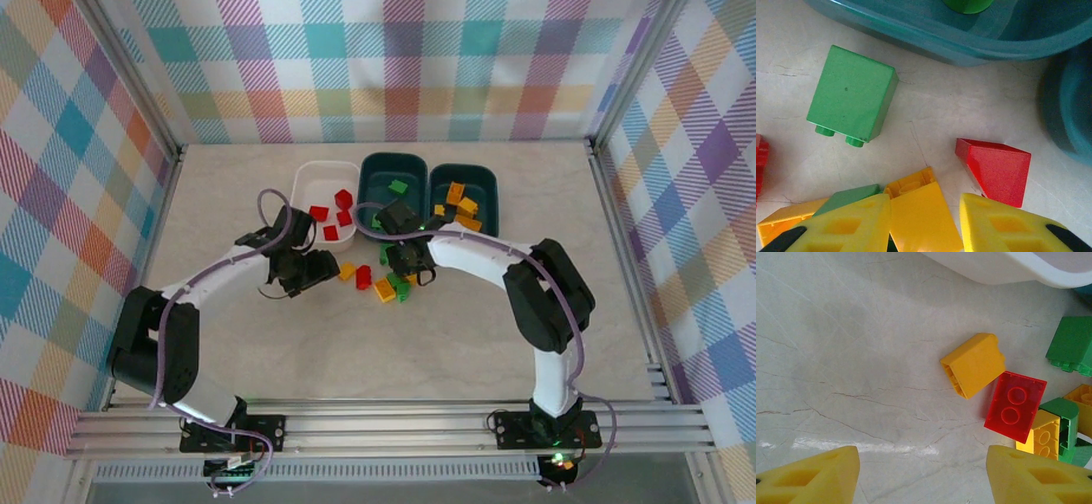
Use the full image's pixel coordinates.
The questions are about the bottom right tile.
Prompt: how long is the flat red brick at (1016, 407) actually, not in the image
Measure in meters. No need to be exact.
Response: Roughly 0.05 m

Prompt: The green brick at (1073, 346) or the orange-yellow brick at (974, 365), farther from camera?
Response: The green brick

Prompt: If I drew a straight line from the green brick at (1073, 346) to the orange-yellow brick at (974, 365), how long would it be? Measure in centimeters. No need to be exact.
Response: Roughly 9 cm

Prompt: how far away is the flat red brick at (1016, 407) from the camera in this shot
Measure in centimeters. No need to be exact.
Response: Roughly 15 cm

